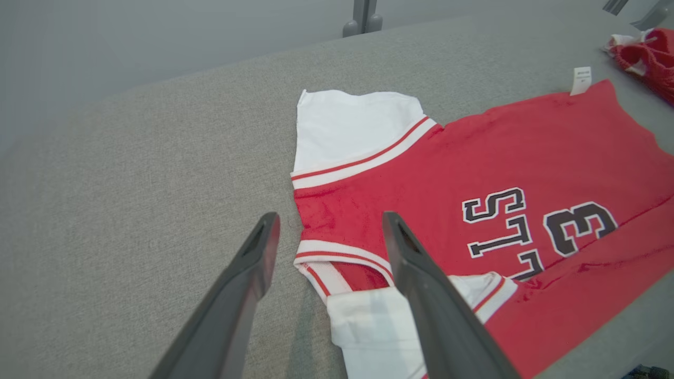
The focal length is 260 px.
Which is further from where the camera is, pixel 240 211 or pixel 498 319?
pixel 240 211

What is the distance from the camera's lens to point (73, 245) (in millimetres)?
223

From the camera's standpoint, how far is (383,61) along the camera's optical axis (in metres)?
0.340

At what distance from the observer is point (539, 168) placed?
0.254 m

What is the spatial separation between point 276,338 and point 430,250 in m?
0.138

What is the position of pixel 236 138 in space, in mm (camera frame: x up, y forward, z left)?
(67, 275, 110)

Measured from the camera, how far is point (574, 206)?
9.40 inches

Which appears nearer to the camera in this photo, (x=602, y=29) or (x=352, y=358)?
(x=352, y=358)

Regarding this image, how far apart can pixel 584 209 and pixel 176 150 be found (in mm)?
413

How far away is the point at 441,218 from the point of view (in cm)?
22.5

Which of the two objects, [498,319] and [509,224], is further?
[509,224]

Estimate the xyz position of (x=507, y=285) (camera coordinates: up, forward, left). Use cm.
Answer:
(-6.4, 19.2, -12.8)

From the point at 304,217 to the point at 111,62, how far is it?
1.915ft

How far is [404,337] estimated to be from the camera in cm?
17.8

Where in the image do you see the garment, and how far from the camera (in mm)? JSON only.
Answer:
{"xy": [474, 158], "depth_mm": 255}

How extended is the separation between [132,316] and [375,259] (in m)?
0.195

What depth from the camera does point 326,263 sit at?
0.684ft

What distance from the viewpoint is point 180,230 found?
0.225m
